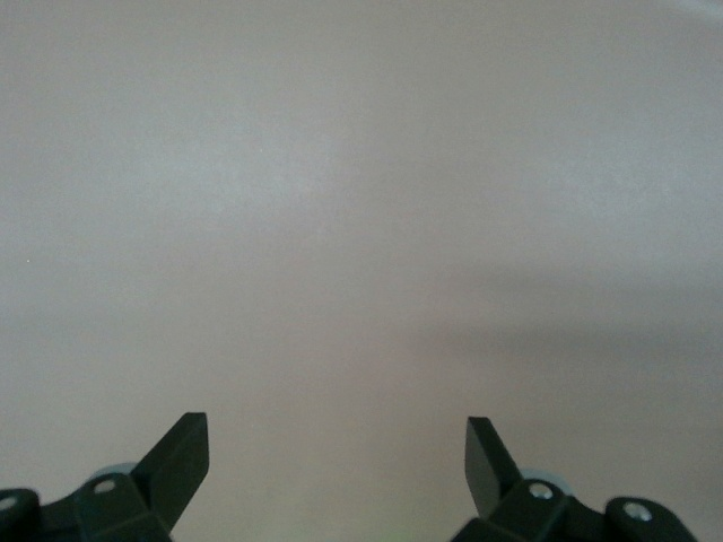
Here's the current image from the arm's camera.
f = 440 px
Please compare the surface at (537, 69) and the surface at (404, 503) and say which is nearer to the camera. The surface at (537, 69)
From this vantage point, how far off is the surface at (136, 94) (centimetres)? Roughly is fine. Approximately 61 cm
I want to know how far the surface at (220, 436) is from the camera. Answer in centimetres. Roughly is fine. Approximately 67 cm
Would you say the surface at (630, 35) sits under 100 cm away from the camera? Yes
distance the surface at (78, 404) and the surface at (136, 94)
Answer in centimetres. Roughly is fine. Approximately 47 cm
